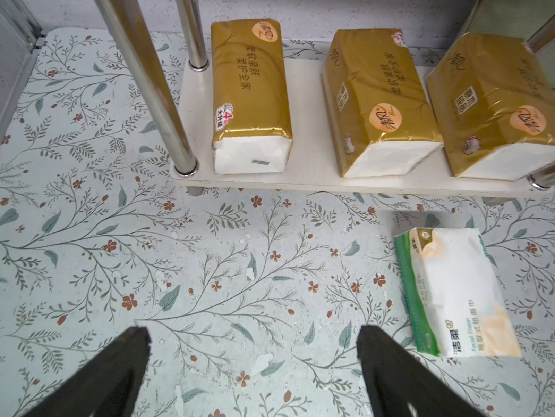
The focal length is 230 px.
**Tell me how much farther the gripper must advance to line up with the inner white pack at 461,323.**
Around 0.107m forward.

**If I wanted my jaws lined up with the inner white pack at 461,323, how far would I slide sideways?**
0.218m to the right, roughly.

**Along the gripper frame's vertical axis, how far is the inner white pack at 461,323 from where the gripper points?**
It's 0.130m down.

